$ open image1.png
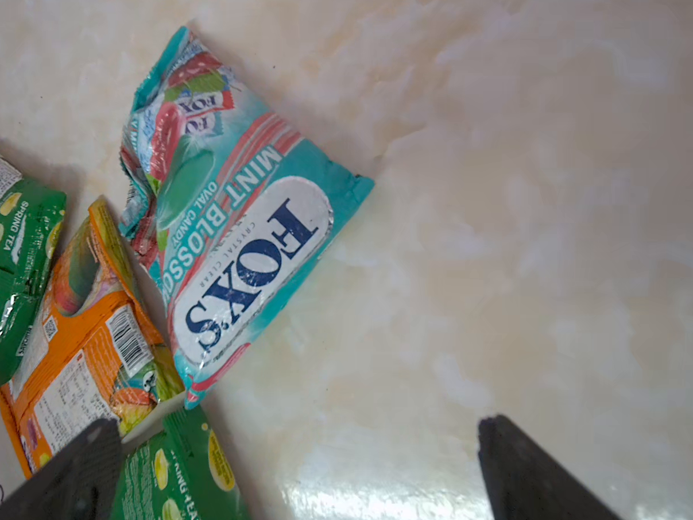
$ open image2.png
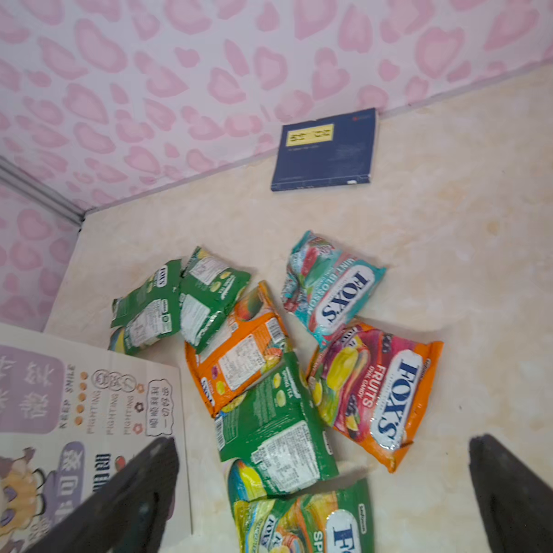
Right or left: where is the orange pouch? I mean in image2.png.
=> right
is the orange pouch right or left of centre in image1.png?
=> left
